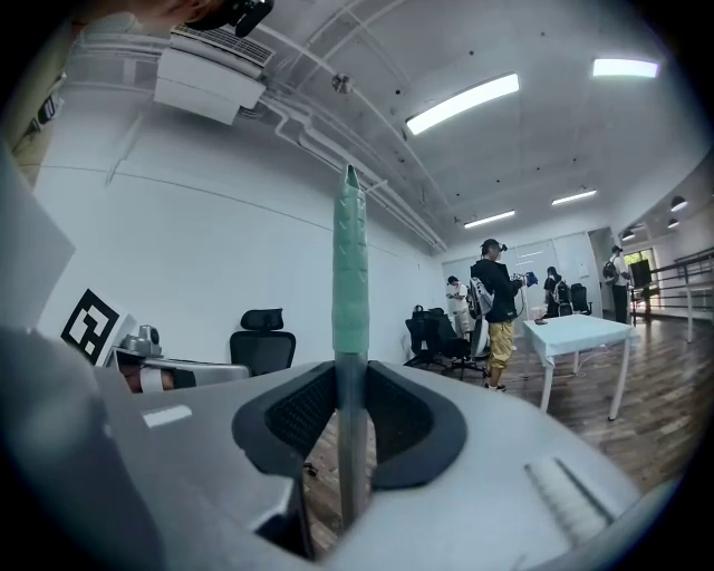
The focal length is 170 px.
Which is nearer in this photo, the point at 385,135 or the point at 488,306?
the point at 488,306

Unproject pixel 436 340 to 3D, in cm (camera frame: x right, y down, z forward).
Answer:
(124.7, 90.7, 234.0)

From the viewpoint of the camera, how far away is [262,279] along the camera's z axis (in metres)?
1.366

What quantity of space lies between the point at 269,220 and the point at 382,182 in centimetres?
145.3

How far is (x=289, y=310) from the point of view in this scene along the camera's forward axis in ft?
4.934

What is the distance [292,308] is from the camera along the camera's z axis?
1.537 m

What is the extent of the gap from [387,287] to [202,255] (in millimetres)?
2463

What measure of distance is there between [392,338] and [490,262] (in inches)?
70.53

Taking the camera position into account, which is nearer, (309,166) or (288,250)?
(288,250)

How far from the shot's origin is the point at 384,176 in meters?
2.538

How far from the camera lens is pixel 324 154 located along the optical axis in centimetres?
154.2

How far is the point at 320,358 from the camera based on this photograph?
1.654 m

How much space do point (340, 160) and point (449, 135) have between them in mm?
1983

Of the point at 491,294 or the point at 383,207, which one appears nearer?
the point at 491,294

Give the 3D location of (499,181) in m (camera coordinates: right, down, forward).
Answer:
(3.307, -2.280, 2.827)

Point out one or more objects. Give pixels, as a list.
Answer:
- broom [349,290]

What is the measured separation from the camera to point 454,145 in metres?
2.199

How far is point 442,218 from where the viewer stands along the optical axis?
436.9 cm
